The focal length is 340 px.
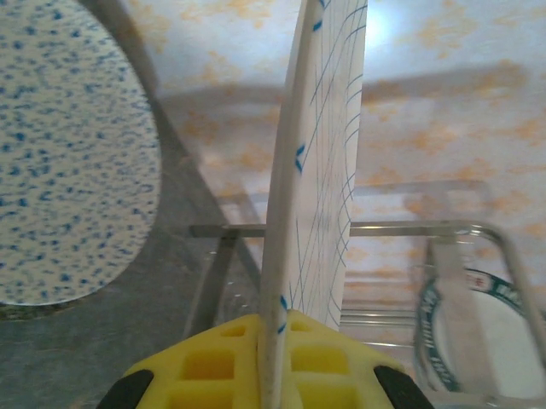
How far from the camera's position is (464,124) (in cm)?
41.5

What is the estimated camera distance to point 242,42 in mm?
372

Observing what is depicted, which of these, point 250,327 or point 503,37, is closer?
point 250,327

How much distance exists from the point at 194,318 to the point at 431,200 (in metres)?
0.397

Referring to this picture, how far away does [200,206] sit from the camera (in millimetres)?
537

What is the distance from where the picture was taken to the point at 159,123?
17.43 inches

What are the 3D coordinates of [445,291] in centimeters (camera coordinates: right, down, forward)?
(19.4, 9.5, 36.5)

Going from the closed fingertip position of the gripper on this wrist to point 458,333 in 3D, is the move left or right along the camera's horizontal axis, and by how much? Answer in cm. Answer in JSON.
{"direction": "right", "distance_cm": 18.8}

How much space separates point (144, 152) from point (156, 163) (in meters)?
0.020

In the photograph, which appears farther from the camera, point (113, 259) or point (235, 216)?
point (235, 216)

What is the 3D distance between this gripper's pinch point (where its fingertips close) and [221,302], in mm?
419

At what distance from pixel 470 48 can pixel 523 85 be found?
0.082 meters

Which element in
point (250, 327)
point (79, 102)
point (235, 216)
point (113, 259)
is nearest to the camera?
point (250, 327)

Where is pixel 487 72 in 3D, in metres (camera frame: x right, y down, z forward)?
(0.238, -0.144, 0.362)

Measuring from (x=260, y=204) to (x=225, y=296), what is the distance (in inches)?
6.73

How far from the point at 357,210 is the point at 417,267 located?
0.231 metres

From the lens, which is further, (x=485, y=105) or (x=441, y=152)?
(x=441, y=152)

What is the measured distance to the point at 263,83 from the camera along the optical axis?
1.343 ft

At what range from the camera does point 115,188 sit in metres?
0.327

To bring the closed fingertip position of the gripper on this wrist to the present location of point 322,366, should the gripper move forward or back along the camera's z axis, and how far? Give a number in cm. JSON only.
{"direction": "back", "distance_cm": 2.1}

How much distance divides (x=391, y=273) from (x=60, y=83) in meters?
0.669

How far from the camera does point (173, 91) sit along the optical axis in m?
0.432

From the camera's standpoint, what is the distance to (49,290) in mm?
249

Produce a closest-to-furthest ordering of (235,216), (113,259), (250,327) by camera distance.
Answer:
1. (250,327)
2. (113,259)
3. (235,216)

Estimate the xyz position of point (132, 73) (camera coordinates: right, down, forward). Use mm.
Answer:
(-144, -139, 352)

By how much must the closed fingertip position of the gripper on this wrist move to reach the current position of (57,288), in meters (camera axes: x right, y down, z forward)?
(-0.164, 0.029, 0.162)

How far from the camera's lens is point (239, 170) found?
1.747ft
